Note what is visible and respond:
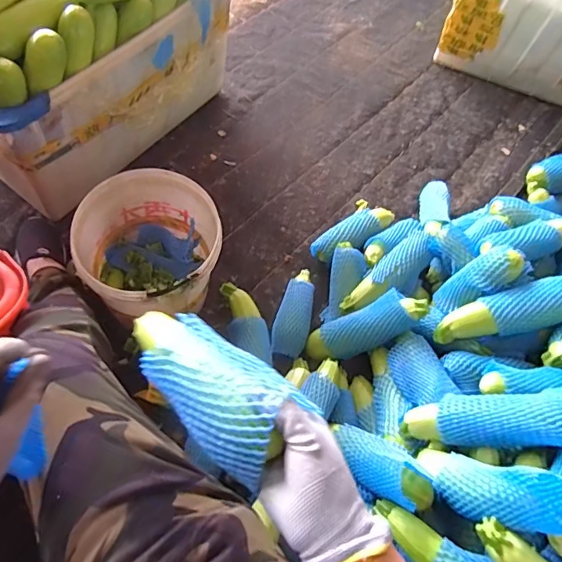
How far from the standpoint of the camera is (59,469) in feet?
1.568

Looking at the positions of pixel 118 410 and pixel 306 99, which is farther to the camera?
pixel 306 99

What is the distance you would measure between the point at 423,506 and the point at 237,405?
0.410 metres

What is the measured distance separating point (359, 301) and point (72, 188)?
65.5cm

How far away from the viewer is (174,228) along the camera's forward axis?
40.20 inches

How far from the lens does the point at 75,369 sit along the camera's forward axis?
53.3 centimetres

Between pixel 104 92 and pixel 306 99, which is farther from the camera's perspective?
pixel 306 99

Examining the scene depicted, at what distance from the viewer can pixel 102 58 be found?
2.703 ft

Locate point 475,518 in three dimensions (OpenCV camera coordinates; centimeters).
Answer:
(24.2, 29.7, 67.6)

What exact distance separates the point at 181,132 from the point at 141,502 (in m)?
0.959

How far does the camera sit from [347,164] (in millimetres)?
1242

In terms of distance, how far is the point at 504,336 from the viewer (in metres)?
0.932

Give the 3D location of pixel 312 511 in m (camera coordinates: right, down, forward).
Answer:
(0.021, 0.171, 0.385)

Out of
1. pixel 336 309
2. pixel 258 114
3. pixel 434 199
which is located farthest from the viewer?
pixel 258 114

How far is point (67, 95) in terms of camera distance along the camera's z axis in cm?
78.1

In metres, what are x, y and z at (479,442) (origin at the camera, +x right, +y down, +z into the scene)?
(0.275, 0.223, 0.742)

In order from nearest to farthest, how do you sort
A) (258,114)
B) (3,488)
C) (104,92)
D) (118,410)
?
(118,410), (3,488), (104,92), (258,114)

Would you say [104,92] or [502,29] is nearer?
[104,92]

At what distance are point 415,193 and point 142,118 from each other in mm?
679

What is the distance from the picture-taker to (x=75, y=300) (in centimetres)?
72.3

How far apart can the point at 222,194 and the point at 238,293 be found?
11.59 inches

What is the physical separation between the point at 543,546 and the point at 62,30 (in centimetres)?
104.2

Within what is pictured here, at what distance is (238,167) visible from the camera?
1200 mm
